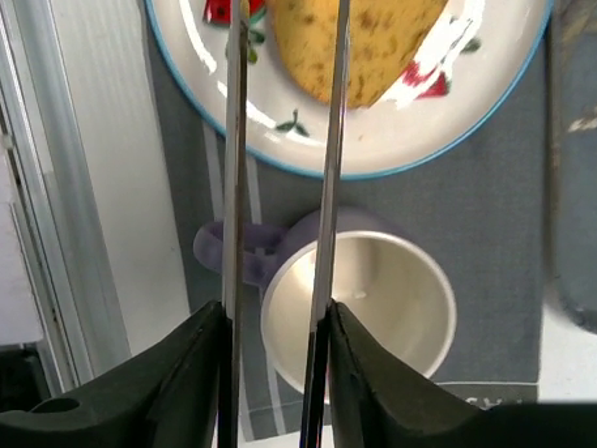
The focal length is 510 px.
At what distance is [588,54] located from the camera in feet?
0.945

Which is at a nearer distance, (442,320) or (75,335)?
(442,320)

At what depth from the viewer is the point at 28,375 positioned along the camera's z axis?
32.7 centimetres

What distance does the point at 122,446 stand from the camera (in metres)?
0.060

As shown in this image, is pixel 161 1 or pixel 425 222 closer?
pixel 161 1

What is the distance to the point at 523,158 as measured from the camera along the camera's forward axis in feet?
0.965

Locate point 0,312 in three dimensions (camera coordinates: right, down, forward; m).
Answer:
(-0.185, 0.055, 0.313)

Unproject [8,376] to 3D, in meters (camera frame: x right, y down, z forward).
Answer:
(-0.190, 0.100, 0.327)

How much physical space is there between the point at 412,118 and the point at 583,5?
109mm

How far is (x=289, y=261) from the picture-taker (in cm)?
20.7

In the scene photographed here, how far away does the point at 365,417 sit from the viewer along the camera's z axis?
7.1cm

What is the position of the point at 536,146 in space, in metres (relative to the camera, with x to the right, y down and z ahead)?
(0.135, -0.044, 0.293)

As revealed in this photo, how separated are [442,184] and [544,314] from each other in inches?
4.46

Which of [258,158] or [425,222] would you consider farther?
[425,222]

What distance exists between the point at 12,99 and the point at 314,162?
0.570 ft

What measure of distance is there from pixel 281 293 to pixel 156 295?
0.128 meters

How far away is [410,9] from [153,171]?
165 millimetres

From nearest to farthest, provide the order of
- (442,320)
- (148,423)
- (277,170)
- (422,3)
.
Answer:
(148,423) → (442,320) → (422,3) → (277,170)

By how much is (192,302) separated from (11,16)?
0.617ft

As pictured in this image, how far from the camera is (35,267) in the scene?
0.309 m

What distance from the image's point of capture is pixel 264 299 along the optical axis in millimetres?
211

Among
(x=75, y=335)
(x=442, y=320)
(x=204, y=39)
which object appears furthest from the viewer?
(x=75, y=335)

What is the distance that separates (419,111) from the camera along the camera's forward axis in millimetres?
287
